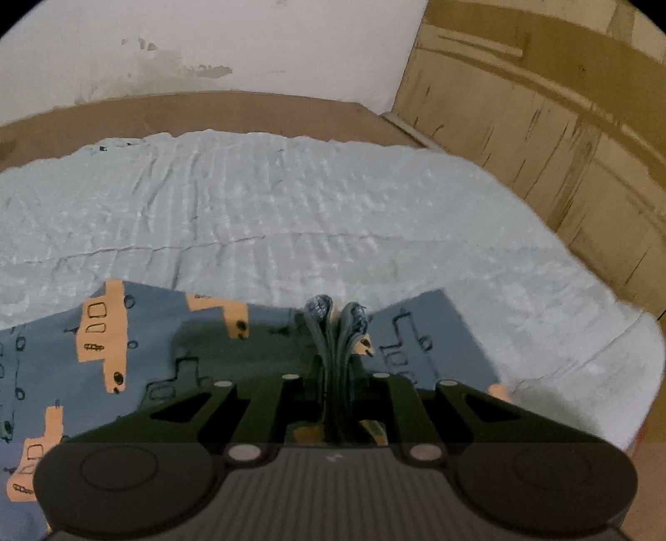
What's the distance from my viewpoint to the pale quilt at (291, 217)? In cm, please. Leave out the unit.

32.8

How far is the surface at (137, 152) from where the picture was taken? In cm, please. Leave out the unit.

37.8

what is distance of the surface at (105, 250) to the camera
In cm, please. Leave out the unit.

23.8

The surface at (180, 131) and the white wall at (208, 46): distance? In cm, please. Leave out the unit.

60.9

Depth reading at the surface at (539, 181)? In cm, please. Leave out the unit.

67.0

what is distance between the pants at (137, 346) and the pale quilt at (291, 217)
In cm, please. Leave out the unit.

21.1

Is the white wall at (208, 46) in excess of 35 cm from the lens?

yes

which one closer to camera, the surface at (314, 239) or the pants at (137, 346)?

pants at (137, 346)

